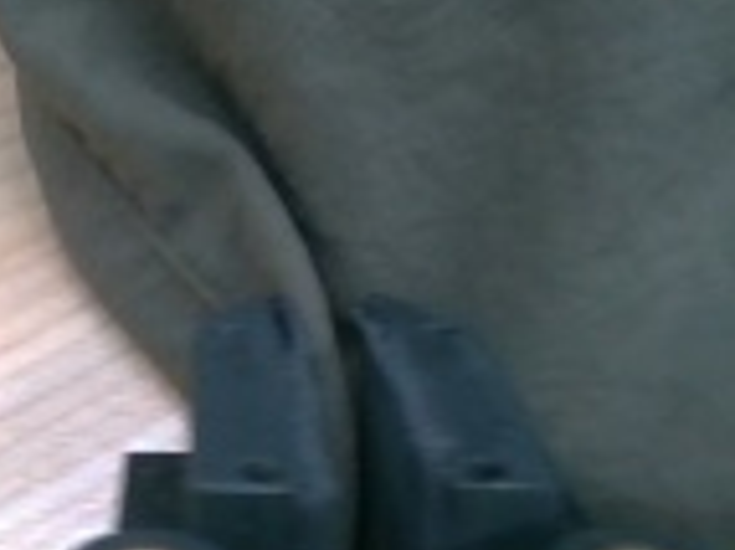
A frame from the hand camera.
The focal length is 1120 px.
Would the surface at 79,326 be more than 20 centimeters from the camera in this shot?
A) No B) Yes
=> A)
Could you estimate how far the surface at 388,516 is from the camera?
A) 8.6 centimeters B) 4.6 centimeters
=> A)
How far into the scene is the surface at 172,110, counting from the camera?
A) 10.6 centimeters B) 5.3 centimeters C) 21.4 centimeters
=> A)
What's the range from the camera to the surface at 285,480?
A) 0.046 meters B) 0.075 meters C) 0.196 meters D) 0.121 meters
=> B)
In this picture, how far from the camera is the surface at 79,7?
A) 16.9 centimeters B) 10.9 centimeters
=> B)
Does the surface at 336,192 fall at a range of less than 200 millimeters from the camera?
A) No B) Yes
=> B)
